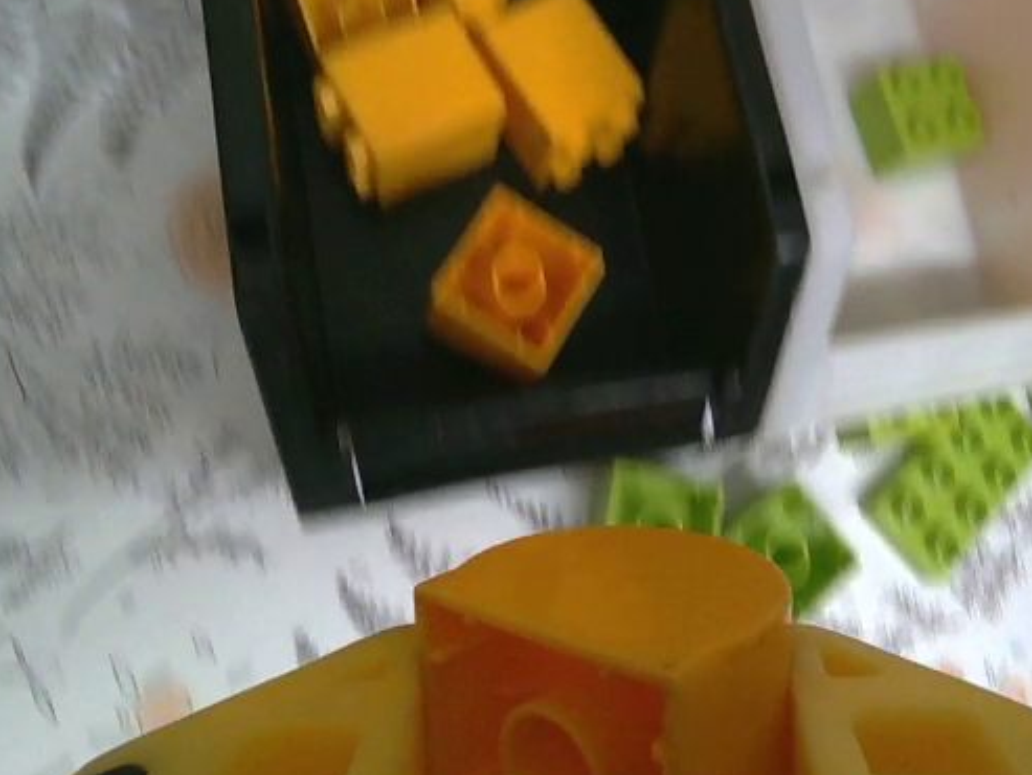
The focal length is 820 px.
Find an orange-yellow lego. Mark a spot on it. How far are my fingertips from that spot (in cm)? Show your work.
Where the fingertips would meet: at (604, 668), depth ≈ 9.4 cm
Orange-yellow lego: at (520, 279), depth ≈ 20.6 cm
Ahead = object depth − fingertip depth = 20.6 − 9.4 = 11.2 cm
Right of the fingertips ≈ -1.9 cm
Down from the fingertips ≈ -5.7 cm
Straight-line distance = √(ahead² + right² + down²) = √(11.2² + (-1.9)² + (-5.7)²) = 12.7 cm
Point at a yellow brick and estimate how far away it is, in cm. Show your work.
Location: (407, 95)
Opposite edges: (331, 140), (489, 73)
Apparent size = √((489 − 331)² + (140 − 73)²) = 172 px
Physical size ≈ 4.7 cm
Depth = focal length × physical size ÷ apparent size = 820 × 4.7 ÷ 172 = 22.4 cm
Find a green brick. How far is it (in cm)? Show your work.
Location: (913, 112)
Opposite edges: (858, 132), (970, 94)
Apparent size = √((970 − 858)² + (132 − 94)²) = 118 px
Physical size ≈ 3.7 cm
Depth = focal length × physical size ÷ apparent size = 820 × 3.7 ÷ 118 = 25.7 cm
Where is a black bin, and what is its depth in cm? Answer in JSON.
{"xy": [379, 384], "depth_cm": 22.8}
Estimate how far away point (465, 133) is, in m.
0.220
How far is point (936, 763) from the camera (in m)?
0.066
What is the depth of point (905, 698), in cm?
7.2
